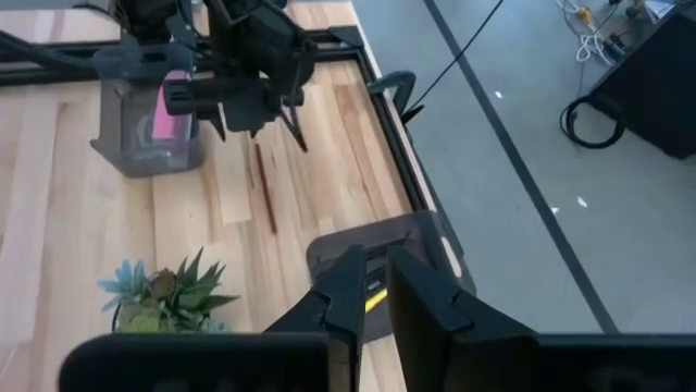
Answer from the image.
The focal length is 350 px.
Operator: Straight-line distance, pixel (50, 256) to pixel (183, 224)?
a) 0.09 metres b) 0.56 metres c) 0.31 metres d) 0.17 metres
Robot: d
Operator: In this picture, how far from the camera is pixel (251, 65)?
a) 0.81 metres b) 0.40 metres
Robot: b
Operator: How far do you reckon pixel (138, 68) is from pixel (162, 232)?
a) 1.28 metres b) 2.72 metres c) 0.60 metres d) 0.28 metres
Robot: d
